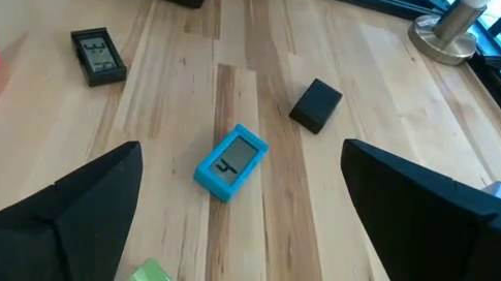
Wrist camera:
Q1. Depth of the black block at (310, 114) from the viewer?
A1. About 33.5 cm.

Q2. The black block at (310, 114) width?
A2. Maybe 3.3 cm.

